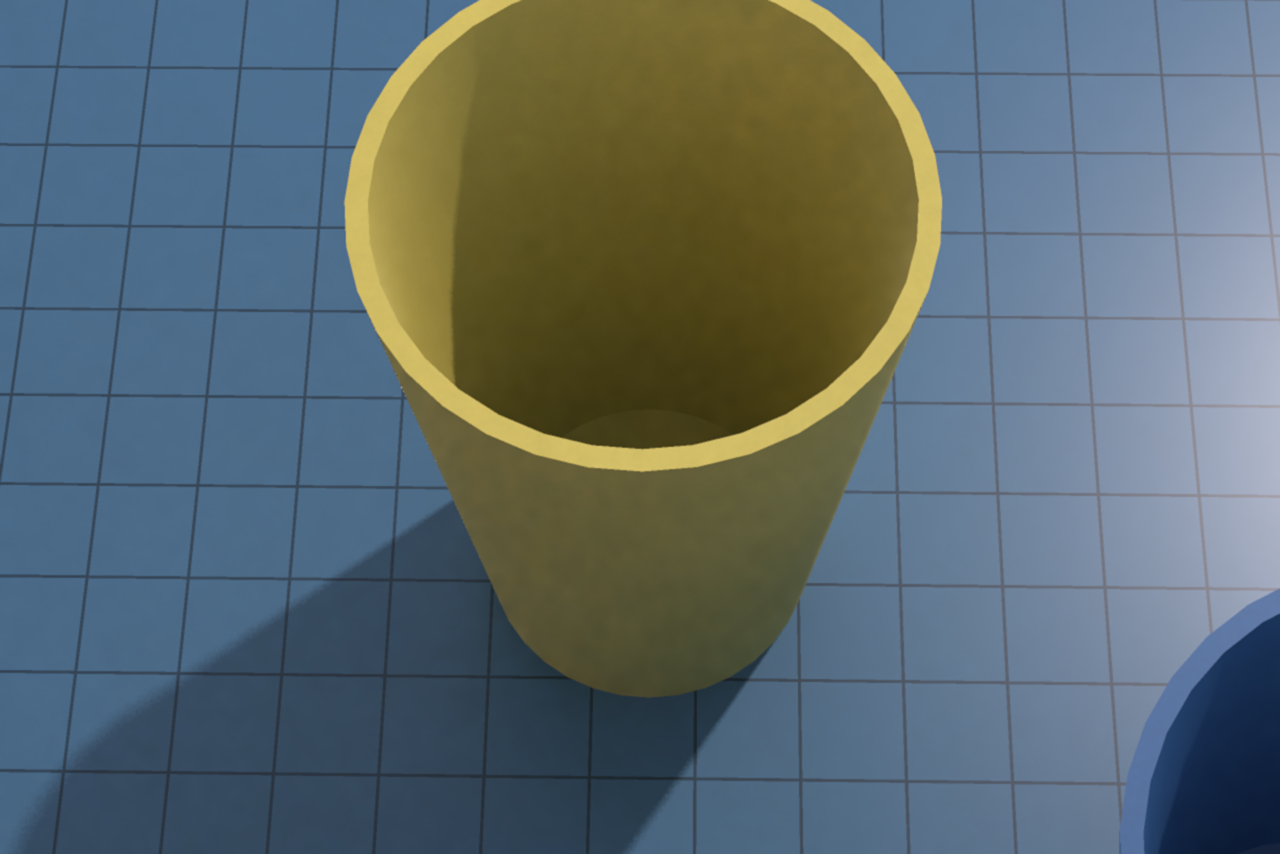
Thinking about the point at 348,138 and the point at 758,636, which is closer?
the point at 758,636

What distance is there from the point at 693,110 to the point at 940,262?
0.326ft

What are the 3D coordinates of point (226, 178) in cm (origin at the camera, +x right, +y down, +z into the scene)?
(-7.5, -4.5, 46.0)

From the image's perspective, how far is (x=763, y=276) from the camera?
0.39 meters

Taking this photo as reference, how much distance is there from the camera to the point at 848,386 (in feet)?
1.03

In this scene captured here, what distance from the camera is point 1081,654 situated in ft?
1.37

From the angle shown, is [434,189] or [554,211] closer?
[434,189]

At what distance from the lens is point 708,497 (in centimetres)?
32.1

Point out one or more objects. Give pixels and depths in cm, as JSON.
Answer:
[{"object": "cup", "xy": [644, 306], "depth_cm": 40.8}]

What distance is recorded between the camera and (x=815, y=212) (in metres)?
0.37

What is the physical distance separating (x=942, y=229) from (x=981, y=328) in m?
0.02

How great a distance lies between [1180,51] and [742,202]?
13.1 cm

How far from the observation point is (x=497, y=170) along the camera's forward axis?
14.35 inches

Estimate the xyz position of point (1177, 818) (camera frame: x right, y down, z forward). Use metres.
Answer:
(0.078, 0.057, 0.364)

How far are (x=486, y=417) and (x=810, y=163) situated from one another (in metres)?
0.07

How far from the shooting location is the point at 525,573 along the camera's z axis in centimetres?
36.8

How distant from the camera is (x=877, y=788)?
0.41 metres

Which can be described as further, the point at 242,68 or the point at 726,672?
the point at 242,68
